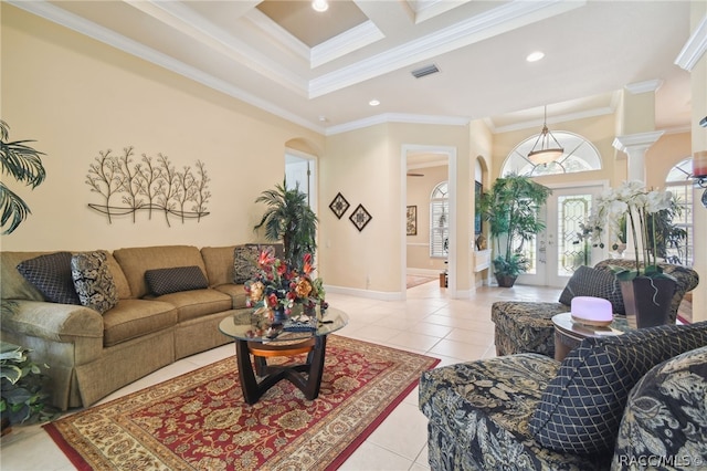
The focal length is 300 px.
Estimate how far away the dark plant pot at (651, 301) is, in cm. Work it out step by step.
Endpoints: (620, 289), (676, 289)
Real size ≈ 30.3 cm
Apparent size = 676 - 620 = 56 px
Distance = focal length · real size / apparent size = 300 · 30.3 / 56 = 162.3 cm
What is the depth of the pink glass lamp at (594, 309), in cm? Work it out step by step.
Endpoints: (570, 312), (612, 312)
Real size ≈ 25.5 cm
Apparent size = 612 - 570 = 42 px
Distance = focal length · real size / apparent size = 300 · 25.5 / 42 = 182.1 cm
